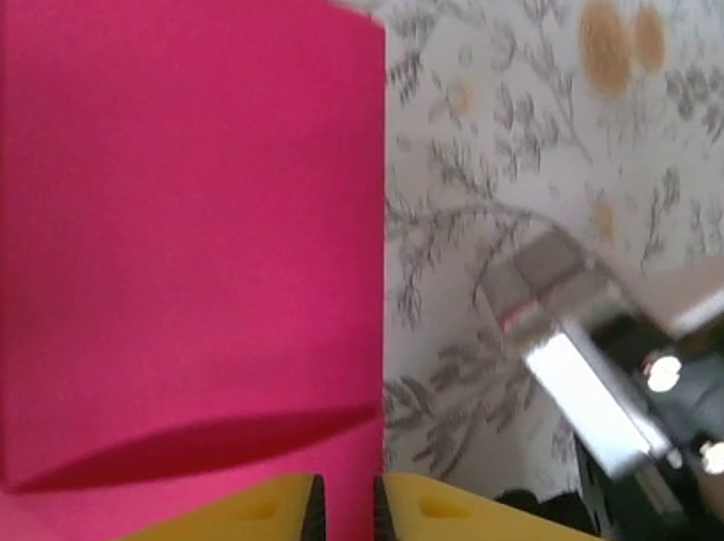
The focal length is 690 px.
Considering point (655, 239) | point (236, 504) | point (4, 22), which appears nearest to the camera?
point (236, 504)

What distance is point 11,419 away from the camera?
118mm

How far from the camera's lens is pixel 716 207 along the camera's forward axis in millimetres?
343

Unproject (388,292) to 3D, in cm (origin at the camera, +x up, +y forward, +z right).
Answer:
(-0.6, 18.4, 0.7)

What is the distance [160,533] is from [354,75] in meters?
0.122

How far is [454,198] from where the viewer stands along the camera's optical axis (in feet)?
0.665

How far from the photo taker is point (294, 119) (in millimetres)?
154

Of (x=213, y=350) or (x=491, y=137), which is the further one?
(x=491, y=137)

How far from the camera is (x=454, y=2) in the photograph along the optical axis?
0.663 ft

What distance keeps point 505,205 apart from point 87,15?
0.139m

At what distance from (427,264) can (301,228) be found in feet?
0.165

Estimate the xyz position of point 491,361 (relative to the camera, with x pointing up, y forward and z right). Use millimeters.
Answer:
(-28, 216, 40)

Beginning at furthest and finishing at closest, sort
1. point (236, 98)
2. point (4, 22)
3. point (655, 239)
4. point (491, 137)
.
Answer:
point (655, 239) → point (491, 137) → point (236, 98) → point (4, 22)

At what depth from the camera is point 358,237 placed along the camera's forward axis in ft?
0.568

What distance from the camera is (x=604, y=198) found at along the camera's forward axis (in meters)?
0.265

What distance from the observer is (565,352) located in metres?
0.123

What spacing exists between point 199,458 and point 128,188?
0.057 m

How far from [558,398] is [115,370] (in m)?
0.084

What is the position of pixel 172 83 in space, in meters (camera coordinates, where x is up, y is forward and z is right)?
(0.037, 0.136, -0.038)

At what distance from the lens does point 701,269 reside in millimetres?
122

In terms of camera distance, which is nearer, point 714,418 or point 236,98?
point 714,418

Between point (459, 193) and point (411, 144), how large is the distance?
25 mm
